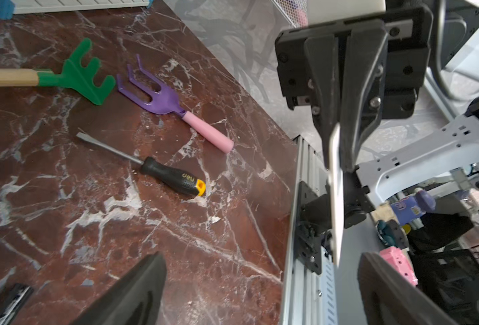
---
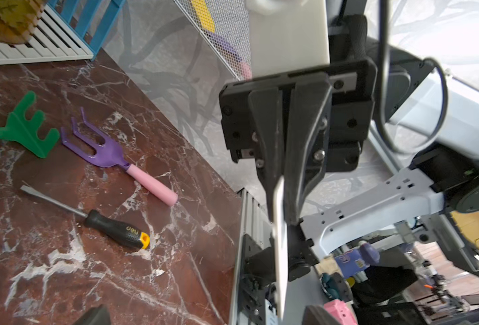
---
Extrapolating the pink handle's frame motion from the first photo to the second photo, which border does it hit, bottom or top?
Bottom
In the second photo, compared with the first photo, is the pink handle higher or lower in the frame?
Lower
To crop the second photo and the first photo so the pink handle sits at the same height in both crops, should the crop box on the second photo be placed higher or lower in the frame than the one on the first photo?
Lower
